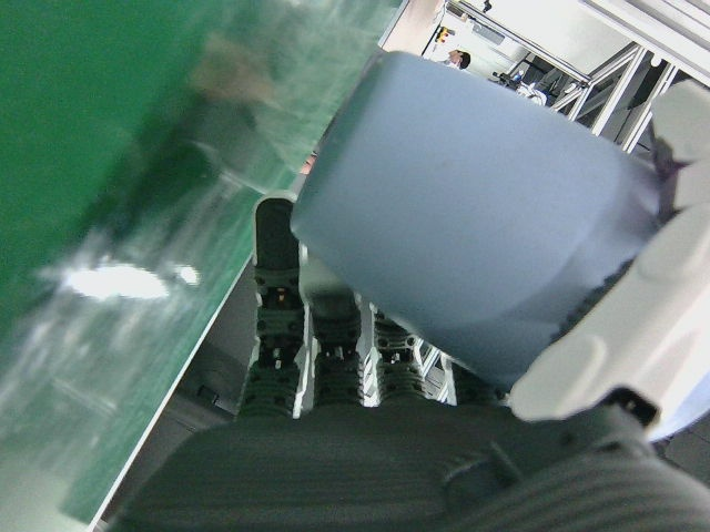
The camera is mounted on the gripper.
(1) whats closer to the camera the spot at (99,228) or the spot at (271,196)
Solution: the spot at (99,228)
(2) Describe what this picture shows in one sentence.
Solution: A robotic hand with black and white fingers holds a smooth grey-blue object beside a shiny green surface, with a person and metal framing in the background.
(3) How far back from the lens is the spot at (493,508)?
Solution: roughly 6.8 cm
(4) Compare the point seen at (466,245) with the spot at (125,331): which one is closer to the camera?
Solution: the point seen at (466,245)
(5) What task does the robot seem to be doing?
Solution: Gripping a grey-blue object
